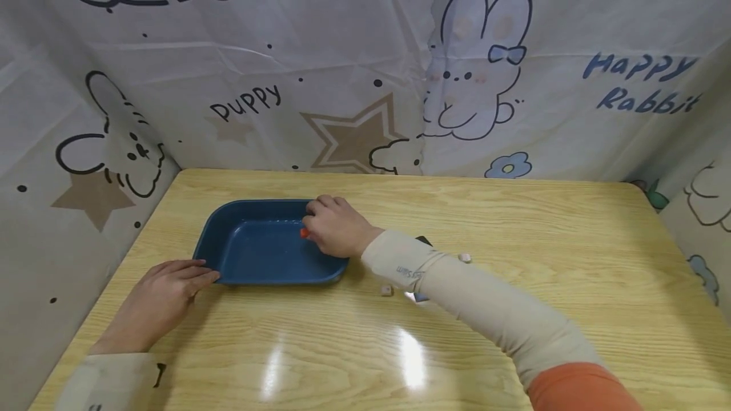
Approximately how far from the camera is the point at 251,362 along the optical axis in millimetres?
411

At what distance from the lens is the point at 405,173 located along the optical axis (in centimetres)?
61.9

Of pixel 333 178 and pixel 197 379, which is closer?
pixel 197 379

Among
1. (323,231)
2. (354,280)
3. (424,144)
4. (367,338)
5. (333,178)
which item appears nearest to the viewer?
(323,231)

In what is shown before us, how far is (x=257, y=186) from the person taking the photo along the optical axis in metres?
0.613

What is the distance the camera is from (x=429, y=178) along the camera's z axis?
621mm

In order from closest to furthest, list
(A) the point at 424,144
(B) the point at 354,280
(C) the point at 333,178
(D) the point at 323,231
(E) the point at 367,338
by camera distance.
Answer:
1. (D) the point at 323,231
2. (E) the point at 367,338
3. (B) the point at 354,280
4. (A) the point at 424,144
5. (C) the point at 333,178

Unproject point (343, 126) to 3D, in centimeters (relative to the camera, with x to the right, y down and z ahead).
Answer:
(-5.2, -16.2, 52.1)

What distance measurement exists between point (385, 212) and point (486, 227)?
195 millimetres

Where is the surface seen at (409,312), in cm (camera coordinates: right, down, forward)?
(5.9, 18.9, 45.1)

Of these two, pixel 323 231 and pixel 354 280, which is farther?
pixel 354 280

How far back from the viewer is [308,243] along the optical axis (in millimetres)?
507

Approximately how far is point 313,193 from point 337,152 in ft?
0.354

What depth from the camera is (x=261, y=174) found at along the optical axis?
636 mm

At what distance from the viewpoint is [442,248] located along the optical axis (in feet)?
1.693

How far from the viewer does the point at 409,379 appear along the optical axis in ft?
1.310

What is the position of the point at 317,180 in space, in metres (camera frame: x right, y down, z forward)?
(-0.118, -0.061, 0.617)

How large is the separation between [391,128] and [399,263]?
30.6 centimetres

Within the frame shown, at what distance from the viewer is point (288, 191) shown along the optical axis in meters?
0.602

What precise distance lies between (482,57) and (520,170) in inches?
11.33

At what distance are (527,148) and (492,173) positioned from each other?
83mm

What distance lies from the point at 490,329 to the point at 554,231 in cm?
35.7

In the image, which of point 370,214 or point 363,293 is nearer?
point 363,293
